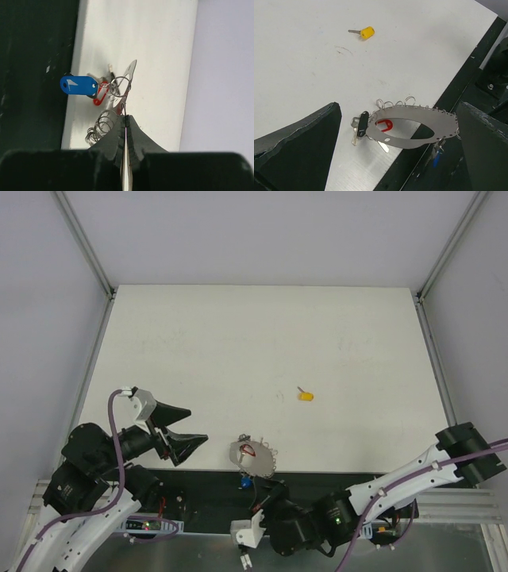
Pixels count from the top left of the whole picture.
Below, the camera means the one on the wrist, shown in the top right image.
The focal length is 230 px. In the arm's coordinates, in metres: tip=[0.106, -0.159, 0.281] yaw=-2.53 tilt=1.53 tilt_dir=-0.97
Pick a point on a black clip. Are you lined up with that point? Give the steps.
Black clip: pixel (361, 123)
Going straight down, the gripper lands at: (357, 190)
Error right in the picture ~ -0.006 m
Error up in the picture ~ 0.104 m
Picture right, in the arm's axes = (cos(yaw), sin(yaw)) = (cos(-2.53), sin(-2.53)) = (-0.819, -0.574)
Picture up, in the arm's axes = (-sin(yaw), cos(yaw)) = (0.574, -0.819)
Move = error right * picture right + error up * picture up = -0.006 * (-0.819, -0.574) + 0.104 * (0.574, -0.819) = (0.065, -0.082) m
Goal = tip + move = (0.106, -0.159) + (0.065, -0.082) = (0.171, -0.241) m
Distance to move = sqrt(0.065**2 + (-0.082)**2) = 0.105 m
Lined up (within 0.02 m)? 0.105 >= 0.02, so no
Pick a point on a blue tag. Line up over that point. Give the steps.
Blue tag: pixel (437, 157)
Going straight down, the gripper lands at: (357, 190)
Error right in the picture ~ 0.139 m
Error up in the picture ~ 0.064 m
Picture right, in the arm's axes = (cos(yaw), sin(yaw)) = (cos(-2.53), sin(-2.53)) = (-0.819, -0.574)
Picture up, in the arm's axes = (-sin(yaw), cos(yaw)) = (0.574, -0.819)
Move = error right * picture right + error up * picture up = 0.139 * (-0.819, -0.574) + 0.064 * (0.574, -0.819) = (-0.077, -0.132) m
Goal = tip + move = (0.106, -0.159) + (-0.077, -0.132) = (0.029, -0.291) m
Distance to move = sqrt((-0.077)**2 + (-0.132)**2) = 0.153 m
Already lined up (within 0.02 m)? 0.153 >= 0.02, so no
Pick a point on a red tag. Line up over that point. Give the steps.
Red tag: pixel (387, 123)
Going straight down, the gripper lands at: (357, 190)
Error right in the picture ~ 0.042 m
Error up in the picture ~ 0.118 m
Picture right, in the arm's axes = (cos(yaw), sin(yaw)) = (cos(-2.53), sin(-2.53)) = (-0.819, -0.574)
Picture up, in the arm's axes = (-sin(yaw), cos(yaw)) = (0.574, -0.819)
Move = error right * picture right + error up * picture up = 0.042 * (-0.819, -0.574) + 0.118 * (0.574, -0.819) = (0.033, -0.121) m
Goal = tip + move = (0.106, -0.159) + (0.033, -0.121) = (0.139, -0.280) m
Distance to move = sqrt(0.033**2 + (-0.121)**2) = 0.125 m
Already lined up (within 0.02 m)? 0.125 >= 0.02, so no
